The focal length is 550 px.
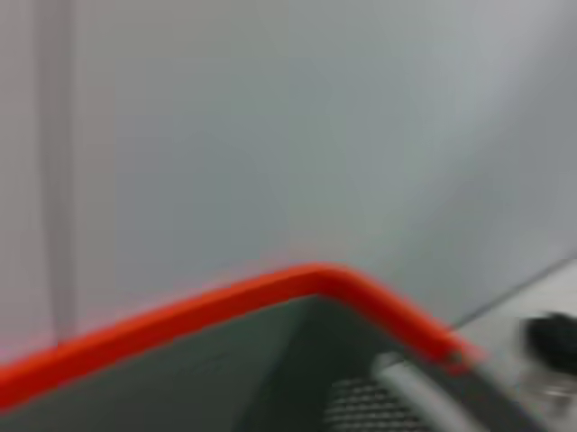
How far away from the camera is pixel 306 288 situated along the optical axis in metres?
0.411

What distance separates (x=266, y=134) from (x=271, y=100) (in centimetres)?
2.1

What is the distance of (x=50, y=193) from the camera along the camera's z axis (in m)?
0.270

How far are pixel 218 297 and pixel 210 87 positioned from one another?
0.140 metres

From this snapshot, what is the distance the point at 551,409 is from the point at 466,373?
0.215 meters

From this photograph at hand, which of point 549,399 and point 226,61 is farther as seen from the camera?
point 549,399

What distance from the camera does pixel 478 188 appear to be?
0.509 metres

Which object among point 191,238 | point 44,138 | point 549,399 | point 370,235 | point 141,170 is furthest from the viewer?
point 549,399

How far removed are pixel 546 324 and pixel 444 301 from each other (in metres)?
0.105

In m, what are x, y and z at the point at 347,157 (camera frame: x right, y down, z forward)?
(0.045, -0.044, 0.380)

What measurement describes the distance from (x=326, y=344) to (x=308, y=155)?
0.165 m

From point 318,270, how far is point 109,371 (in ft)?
0.527

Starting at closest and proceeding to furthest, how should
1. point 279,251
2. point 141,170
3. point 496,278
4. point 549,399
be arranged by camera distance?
point 141,170, point 279,251, point 549,399, point 496,278

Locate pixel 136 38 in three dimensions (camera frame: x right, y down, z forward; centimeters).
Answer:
(-6.7, -8.4, 25.5)

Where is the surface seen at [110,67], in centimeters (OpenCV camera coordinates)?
(-7.9, -7.0, 25.5)

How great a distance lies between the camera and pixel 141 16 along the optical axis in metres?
0.251

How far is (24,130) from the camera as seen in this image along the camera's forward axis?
248 millimetres

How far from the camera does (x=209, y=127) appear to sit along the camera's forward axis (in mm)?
301

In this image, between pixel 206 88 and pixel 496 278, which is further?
pixel 496 278

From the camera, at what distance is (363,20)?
1.078 ft

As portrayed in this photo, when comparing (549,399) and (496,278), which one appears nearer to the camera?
(549,399)

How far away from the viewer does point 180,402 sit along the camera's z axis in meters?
0.391

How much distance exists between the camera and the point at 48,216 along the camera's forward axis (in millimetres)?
275
